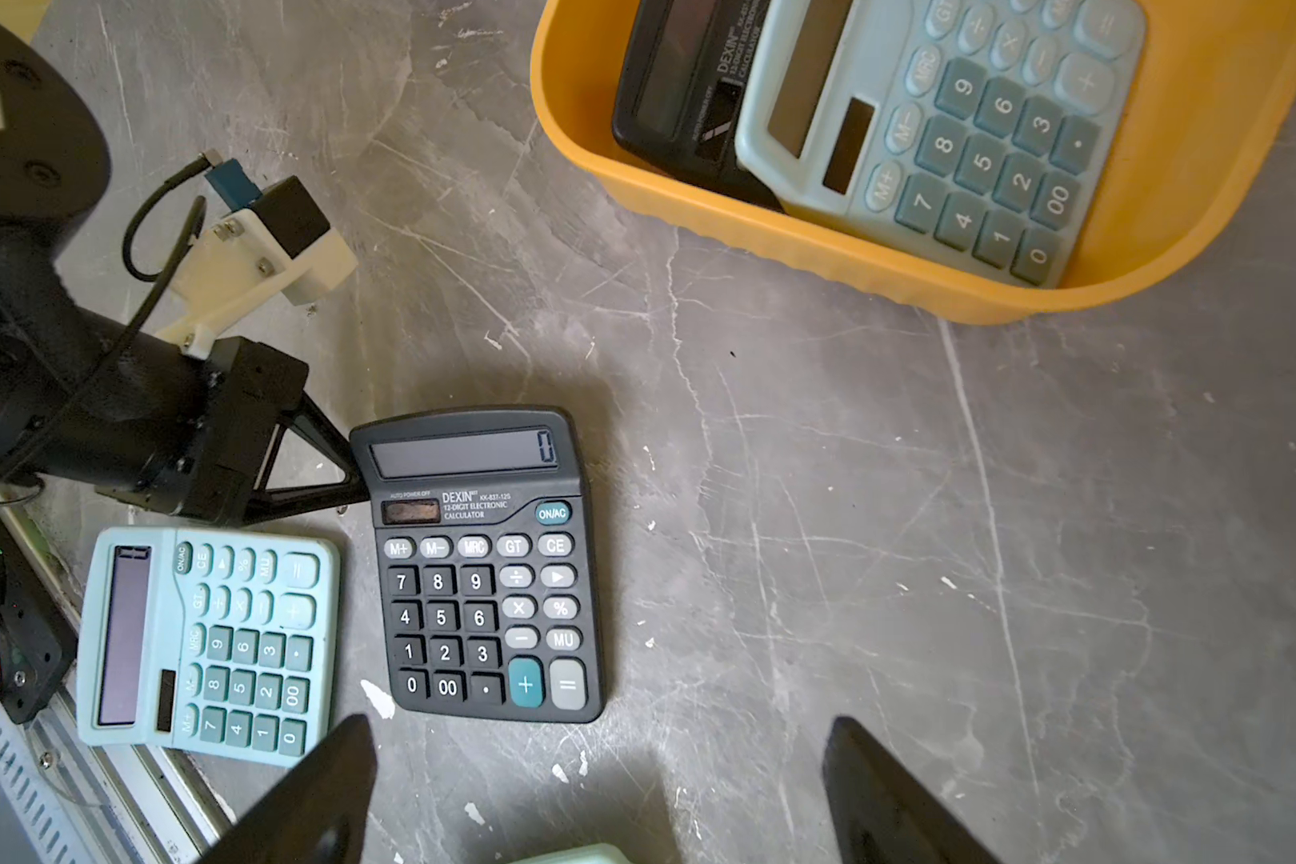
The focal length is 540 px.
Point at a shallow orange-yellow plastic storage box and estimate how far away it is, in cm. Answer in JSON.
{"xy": [1206, 76], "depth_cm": 18.6}
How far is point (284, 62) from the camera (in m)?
0.36
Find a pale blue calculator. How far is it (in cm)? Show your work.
Position in the image: (208, 609)
Edge pixels: (79, 632), (332, 655)
Span in the image = √((332 − 79)² + (655 − 632)²) = 254 px
Real span ≈ 15.1 cm
Depth = focal length × real span / span in the image = 540 × 15.1 / 254 = 32.1 cm
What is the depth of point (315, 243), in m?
0.25
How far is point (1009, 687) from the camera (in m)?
0.22
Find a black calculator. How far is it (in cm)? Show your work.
Position in the image: (474, 479)
Edge pixels: (460, 410), (510, 719)
Span in the image = √((510 − 460)² + (719 − 410)²) = 313 px
Real span ≈ 14.6 cm
Depth = focal length × real span / span in the image = 540 × 14.6 / 313 = 25.2 cm
